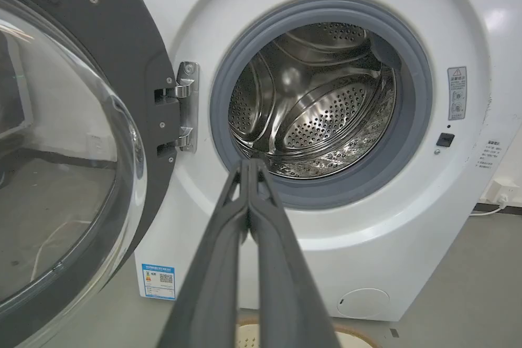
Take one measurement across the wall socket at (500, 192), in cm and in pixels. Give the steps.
Physical span ≈ 11.3 cm
Endpoints: (496, 203), (508, 178)
Apparent span = √((508 - 496)² + (203 - 178)²) = 28 px
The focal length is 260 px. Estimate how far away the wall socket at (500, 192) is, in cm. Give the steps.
Depth = focal length × physical span / apparent span = 260 × 11.3 / 28 = 104.9 cm
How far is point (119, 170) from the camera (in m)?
0.30
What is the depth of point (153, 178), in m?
0.35
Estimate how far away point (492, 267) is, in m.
0.81
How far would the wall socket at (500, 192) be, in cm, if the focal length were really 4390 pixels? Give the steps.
Depth = focal length × physical span / apparent span = 4390 × 11.3 / 28 = 1771.7 cm
